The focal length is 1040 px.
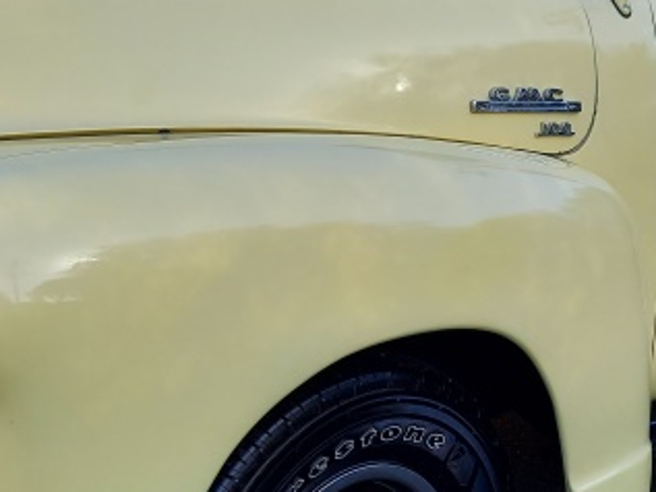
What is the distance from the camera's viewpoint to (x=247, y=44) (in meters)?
1.85

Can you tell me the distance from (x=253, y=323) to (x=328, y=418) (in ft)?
0.74

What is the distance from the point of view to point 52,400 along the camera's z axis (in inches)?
54.8

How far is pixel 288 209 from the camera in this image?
159 cm

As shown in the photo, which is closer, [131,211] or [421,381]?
[131,211]

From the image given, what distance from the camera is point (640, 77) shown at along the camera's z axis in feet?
7.42

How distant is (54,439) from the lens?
55.1 inches

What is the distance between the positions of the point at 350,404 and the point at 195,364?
30 centimetres

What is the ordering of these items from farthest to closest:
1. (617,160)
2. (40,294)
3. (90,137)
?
(617,160) → (90,137) → (40,294)

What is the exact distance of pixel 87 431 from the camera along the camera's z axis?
1415 mm

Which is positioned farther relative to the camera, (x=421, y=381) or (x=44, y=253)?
(x=421, y=381)

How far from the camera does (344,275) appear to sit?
5.30 feet

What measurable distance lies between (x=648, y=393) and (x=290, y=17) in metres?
1.10

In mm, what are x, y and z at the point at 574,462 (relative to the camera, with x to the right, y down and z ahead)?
(479, 422, 1981)

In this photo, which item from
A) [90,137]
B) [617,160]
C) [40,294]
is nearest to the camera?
[40,294]

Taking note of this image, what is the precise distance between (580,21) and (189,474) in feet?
4.26

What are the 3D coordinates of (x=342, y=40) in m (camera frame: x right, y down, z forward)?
(0.03, -0.38, 1.92)

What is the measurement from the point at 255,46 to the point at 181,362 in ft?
2.14

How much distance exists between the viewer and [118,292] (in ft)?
4.66

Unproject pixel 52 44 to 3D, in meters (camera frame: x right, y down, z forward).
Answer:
(-0.45, -0.33, 1.76)

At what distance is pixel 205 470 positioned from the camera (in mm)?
1496

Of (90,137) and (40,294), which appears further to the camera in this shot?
(90,137)

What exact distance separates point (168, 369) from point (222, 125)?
1.64 feet
